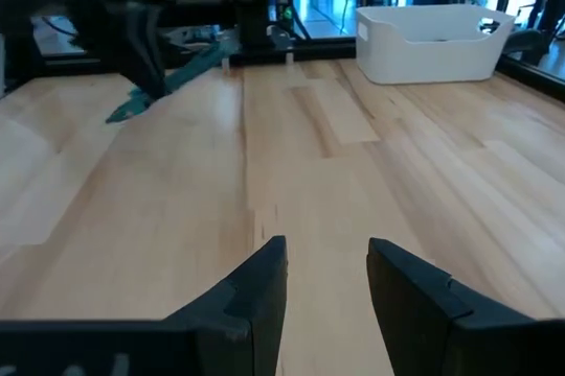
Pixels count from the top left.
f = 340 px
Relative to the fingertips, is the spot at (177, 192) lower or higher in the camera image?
higher
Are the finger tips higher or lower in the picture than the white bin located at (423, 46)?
lower
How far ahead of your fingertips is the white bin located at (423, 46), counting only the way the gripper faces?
0.386 m
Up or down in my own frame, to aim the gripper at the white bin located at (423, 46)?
up
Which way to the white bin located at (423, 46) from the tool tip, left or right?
right
